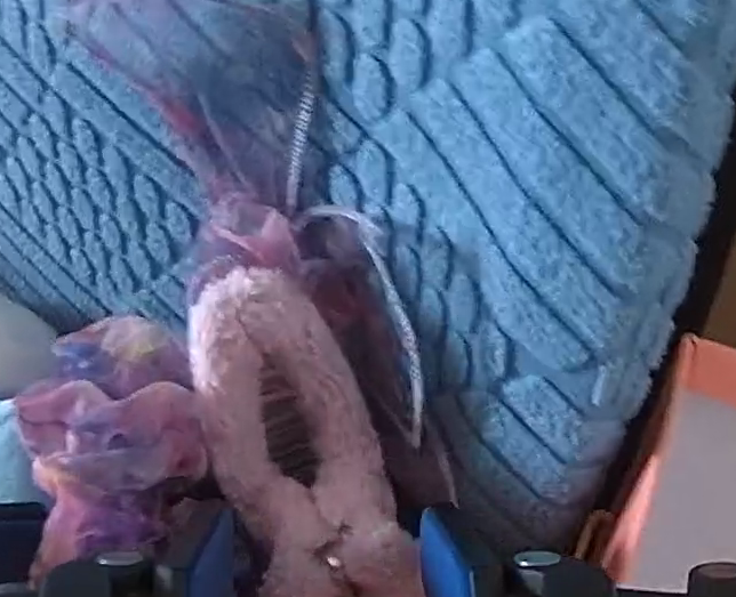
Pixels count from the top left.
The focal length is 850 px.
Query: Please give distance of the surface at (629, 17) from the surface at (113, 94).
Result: 4.4in
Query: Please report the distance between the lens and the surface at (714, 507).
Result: 7.9in
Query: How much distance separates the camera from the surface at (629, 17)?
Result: 4.4in
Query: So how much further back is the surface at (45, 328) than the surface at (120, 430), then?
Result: 3.3in
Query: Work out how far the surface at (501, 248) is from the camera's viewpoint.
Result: 5.8in
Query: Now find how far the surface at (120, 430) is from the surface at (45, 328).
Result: 3.9in
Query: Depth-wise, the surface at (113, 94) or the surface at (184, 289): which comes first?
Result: The surface at (113, 94)
